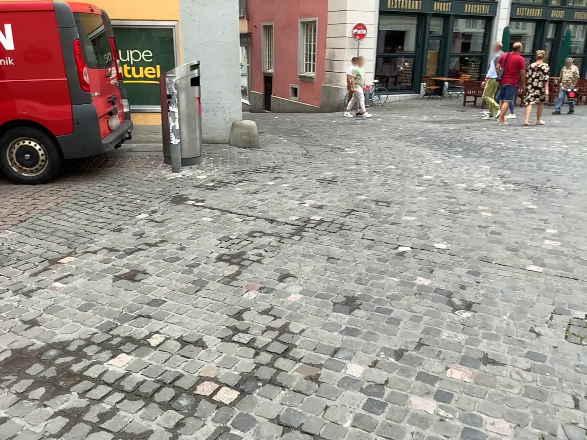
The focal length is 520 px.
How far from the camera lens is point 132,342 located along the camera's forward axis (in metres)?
2.67

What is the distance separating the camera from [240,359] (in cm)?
252

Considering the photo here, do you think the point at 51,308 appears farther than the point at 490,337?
Yes

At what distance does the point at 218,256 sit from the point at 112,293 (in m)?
0.83

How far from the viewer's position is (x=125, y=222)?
15.0 feet

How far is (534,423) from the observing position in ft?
6.75

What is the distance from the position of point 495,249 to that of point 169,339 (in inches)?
97.9

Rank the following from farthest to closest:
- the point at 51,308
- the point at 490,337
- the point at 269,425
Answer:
the point at 51,308 → the point at 490,337 → the point at 269,425

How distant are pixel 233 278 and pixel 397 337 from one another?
47.2 inches

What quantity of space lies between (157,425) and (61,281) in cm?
167

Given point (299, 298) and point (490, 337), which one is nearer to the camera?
point (490, 337)

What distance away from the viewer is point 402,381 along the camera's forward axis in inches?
92.1

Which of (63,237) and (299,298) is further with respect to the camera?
(63,237)

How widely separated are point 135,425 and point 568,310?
2.39 meters

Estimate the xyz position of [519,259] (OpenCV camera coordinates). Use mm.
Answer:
(1606, 278, 3698)

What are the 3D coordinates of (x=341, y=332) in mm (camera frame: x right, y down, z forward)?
(250, 595, 2753)

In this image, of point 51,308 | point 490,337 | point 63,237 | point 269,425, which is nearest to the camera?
point 269,425

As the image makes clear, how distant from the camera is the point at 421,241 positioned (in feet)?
13.3

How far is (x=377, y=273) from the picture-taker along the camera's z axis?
347cm

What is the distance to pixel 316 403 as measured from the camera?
2.20 metres

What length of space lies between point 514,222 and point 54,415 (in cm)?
380

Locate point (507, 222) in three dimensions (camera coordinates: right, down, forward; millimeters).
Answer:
(1841, 21, 4479)

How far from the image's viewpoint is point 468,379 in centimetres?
235
